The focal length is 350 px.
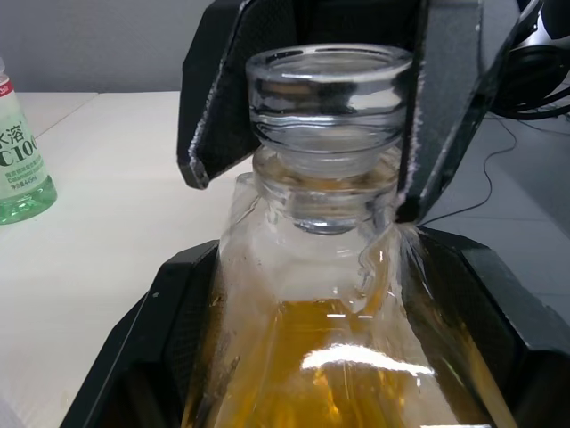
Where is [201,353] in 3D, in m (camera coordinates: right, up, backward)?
(-0.016, -0.028, -0.069)

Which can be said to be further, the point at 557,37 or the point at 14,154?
the point at 14,154

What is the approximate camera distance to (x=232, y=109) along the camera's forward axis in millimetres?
70

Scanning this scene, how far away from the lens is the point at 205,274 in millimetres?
77

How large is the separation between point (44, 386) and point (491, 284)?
0.208 meters

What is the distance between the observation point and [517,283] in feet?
0.213

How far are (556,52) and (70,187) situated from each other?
1.315 feet

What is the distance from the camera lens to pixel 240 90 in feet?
0.233

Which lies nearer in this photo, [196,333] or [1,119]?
[196,333]

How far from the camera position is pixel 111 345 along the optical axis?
61mm

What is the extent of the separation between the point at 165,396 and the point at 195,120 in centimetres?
4.9

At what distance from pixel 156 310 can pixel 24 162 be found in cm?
29.4

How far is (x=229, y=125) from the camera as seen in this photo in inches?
2.77

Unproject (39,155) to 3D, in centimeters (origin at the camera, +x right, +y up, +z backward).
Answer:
(-21.3, 5.0, -30.0)

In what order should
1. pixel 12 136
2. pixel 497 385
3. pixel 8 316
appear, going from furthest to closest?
pixel 12 136, pixel 8 316, pixel 497 385

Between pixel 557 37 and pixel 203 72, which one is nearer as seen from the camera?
pixel 203 72

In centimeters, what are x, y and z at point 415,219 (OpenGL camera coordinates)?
(2.4, -0.1, -6.5)

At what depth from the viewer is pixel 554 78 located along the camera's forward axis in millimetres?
224

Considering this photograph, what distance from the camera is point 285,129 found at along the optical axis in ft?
0.208

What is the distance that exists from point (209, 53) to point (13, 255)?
26.8cm

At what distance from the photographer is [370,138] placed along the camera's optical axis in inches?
2.43

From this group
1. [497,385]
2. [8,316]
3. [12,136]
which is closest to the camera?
[497,385]
